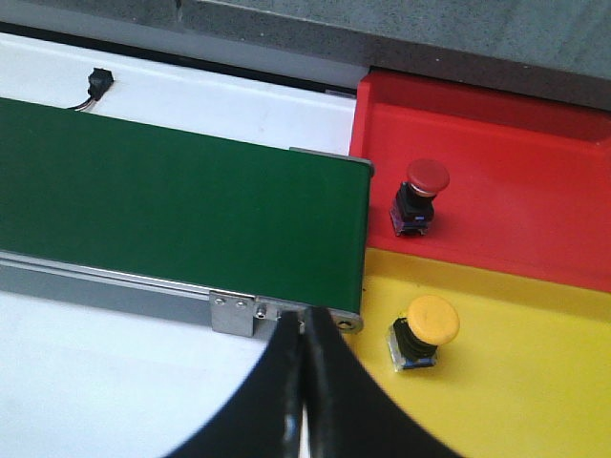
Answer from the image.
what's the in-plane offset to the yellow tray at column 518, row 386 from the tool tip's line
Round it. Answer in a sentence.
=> The offset is 17 cm to the right and 19 cm down.
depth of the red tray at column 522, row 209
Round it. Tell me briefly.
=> Close to 50 cm.
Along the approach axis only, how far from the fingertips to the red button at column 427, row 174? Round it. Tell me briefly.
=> The red button at column 427, row 174 is 30 cm ahead.
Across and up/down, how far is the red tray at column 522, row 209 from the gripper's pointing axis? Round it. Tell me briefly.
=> Go 23 cm to the right and 10 cm down.
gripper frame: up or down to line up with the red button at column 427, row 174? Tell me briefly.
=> The gripper should go down.
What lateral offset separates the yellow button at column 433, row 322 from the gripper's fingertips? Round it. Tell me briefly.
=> 9 cm to the right, more or less.
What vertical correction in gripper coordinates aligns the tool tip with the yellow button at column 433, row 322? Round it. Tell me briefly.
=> It's 12 cm down in the gripper's frame.
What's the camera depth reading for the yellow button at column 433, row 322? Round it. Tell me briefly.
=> Looks like 33 cm.
